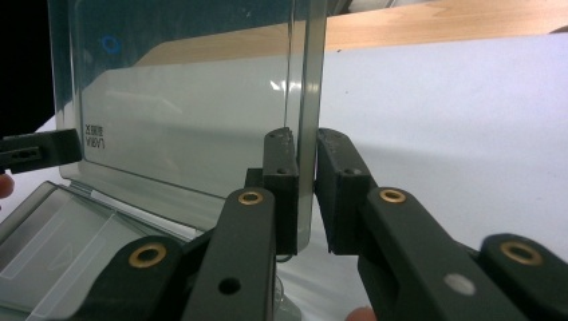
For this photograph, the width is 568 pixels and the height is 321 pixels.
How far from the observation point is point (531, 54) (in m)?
0.16

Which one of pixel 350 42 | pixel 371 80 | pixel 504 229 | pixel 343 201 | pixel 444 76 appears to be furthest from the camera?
pixel 350 42

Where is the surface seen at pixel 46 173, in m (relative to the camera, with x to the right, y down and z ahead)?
(-0.251, 0.014, 0.306)

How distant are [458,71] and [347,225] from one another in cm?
14.8

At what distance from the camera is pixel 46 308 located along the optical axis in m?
0.13

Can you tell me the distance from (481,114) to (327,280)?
116 millimetres

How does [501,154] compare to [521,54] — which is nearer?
[501,154]

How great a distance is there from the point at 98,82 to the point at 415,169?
19.7 centimetres

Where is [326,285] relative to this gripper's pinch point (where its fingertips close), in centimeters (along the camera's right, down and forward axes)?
(1.0, 4.8, 1.4)

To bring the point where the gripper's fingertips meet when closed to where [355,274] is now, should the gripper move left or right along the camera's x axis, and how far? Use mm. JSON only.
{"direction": "right", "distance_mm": 22}

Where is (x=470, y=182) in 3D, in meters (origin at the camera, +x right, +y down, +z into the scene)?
(0.084, 0.010, 0.131)

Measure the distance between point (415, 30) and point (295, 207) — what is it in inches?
9.61

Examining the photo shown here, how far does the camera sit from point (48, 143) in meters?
0.20

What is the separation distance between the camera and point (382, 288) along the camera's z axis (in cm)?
6.8

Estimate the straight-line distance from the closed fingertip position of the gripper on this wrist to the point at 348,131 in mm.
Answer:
77

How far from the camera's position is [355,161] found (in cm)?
8.5

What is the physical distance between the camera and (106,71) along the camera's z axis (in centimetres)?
18.1

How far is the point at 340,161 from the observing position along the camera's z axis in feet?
0.28

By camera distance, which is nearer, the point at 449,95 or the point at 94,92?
the point at 449,95

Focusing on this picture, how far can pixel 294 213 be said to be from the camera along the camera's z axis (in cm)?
7.9

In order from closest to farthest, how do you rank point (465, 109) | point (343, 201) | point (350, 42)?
point (343, 201), point (465, 109), point (350, 42)

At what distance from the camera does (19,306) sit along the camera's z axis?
0.15 metres

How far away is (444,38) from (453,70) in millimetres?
74

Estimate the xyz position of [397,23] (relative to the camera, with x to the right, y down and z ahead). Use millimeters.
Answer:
(106, -129, 271)

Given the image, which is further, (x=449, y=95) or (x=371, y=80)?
(x=371, y=80)

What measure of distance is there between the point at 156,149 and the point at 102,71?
0.06 meters

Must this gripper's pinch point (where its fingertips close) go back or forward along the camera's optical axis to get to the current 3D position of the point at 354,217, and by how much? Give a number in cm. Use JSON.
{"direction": "back", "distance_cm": 3.3}
